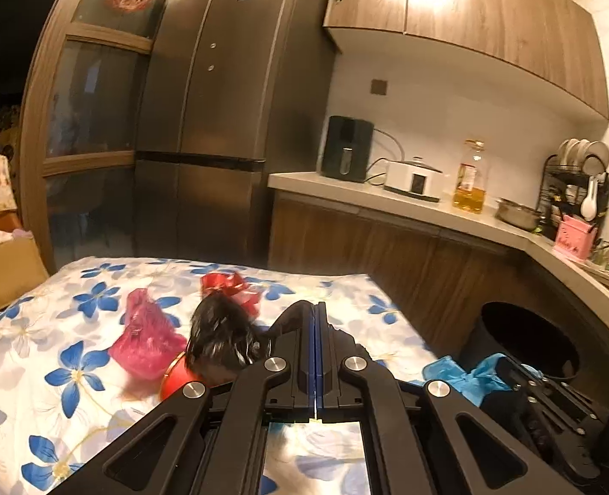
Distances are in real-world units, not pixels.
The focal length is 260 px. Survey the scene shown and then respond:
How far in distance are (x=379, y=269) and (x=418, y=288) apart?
16.9 cm

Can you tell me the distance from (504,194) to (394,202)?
86.4 cm

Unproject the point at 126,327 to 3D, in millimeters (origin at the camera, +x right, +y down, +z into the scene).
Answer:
(-171, 76, 203)

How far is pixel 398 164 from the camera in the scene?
104.0 cm

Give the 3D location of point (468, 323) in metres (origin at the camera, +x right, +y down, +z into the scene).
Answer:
(0.639, 0.298, 0.863)

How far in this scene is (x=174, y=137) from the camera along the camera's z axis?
914 millimetres

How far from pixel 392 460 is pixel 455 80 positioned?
1608mm

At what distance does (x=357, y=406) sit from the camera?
0.217 ft

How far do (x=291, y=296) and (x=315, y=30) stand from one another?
3.711 ft

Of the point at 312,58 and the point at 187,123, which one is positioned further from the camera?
the point at 312,58

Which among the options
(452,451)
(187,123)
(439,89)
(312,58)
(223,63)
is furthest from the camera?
(439,89)

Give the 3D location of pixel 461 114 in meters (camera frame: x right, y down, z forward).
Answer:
(0.837, -0.719, 1.105)

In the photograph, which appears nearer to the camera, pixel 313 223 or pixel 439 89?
pixel 313 223

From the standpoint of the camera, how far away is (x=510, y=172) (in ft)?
3.565

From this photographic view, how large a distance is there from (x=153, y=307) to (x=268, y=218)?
0.800m

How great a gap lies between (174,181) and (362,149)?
843mm

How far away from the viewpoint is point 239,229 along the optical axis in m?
0.930

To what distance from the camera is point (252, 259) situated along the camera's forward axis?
3.309ft

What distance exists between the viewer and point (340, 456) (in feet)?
0.634

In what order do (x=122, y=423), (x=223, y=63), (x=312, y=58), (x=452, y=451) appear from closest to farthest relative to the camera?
(x=452, y=451) → (x=122, y=423) → (x=223, y=63) → (x=312, y=58)

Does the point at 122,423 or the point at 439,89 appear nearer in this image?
the point at 122,423

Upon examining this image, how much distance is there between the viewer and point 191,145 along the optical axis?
0.896 m

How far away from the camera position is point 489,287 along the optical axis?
799 millimetres
